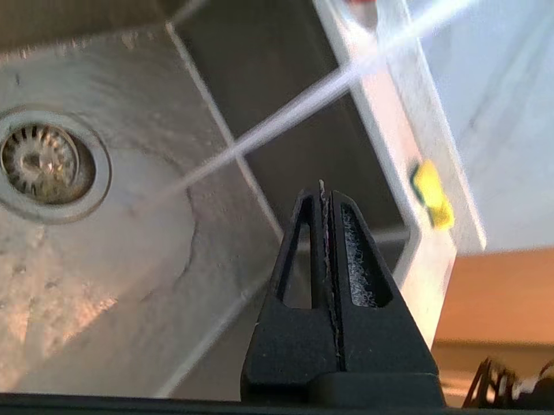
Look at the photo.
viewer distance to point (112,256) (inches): 15.6
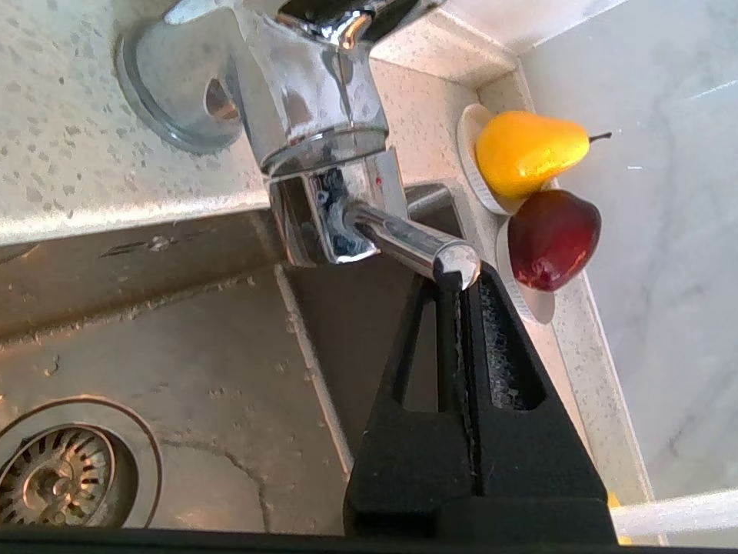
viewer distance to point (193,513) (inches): 15.2
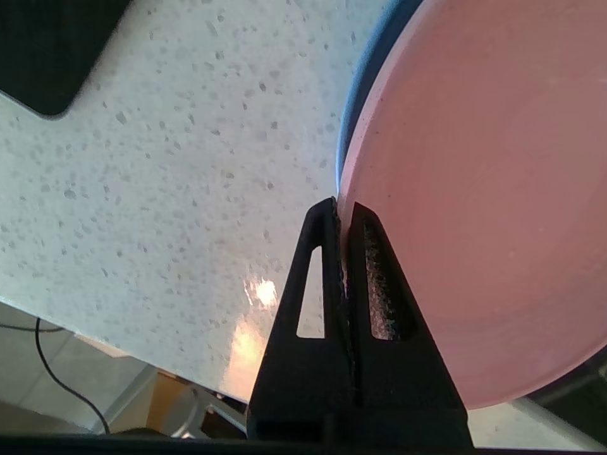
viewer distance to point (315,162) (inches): 7.2
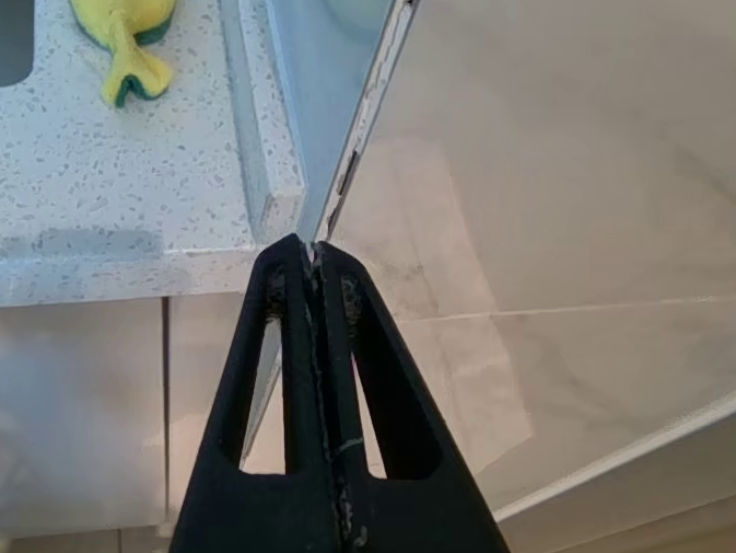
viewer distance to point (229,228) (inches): 12.2
